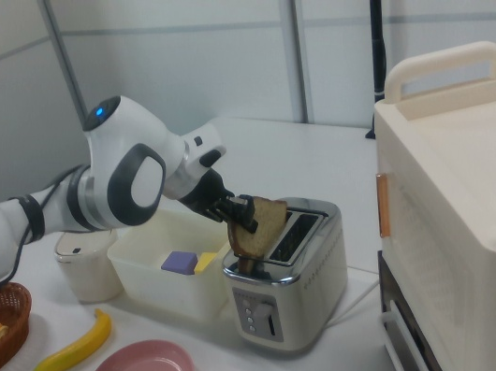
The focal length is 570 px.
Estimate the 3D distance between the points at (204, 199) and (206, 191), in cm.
1.5
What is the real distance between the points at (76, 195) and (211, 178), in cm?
21.6
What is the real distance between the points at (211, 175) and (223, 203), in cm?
5.5
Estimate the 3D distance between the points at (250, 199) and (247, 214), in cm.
2.6
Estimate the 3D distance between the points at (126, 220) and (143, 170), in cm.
7.0
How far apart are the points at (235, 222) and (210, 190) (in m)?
0.126
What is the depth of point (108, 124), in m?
0.751
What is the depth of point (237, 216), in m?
0.948
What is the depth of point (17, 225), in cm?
74.3
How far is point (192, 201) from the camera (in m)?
0.883
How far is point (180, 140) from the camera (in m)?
0.837
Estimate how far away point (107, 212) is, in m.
0.752
